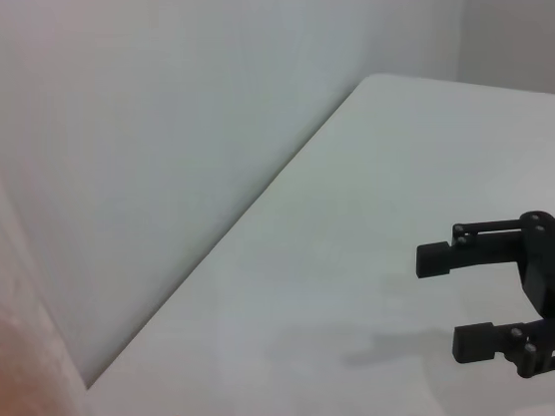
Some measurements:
the spot at pixel (70, 97) camera distance: 361 mm.
depth reading for the spot at pixel (286, 63): 594 mm.
straight-line distance the spot at pixel (140, 277) to the spot at pixel (34, 14): 209 mm.
the spot at pixel (86, 175) z distance from camera: 387 mm.
range to the spot at pixel (494, 134): 638 mm.
the spot at pixel (392, 156) depth: 617 mm.
